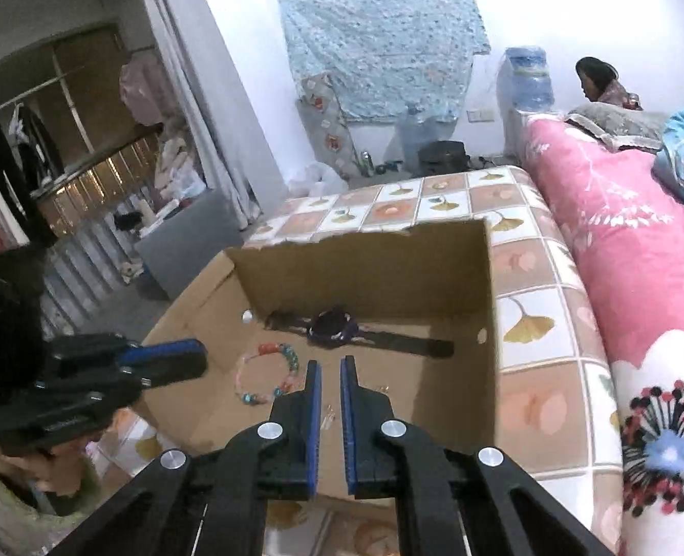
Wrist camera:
For this image, determine the depth of pixel x=181, y=335.
=> 0.30m.
For this image, determine the depth of pixel x=406, y=138.
=> 1.92m.
For this image, determine the depth of pixel x=272, y=184.
=> 1.95m.
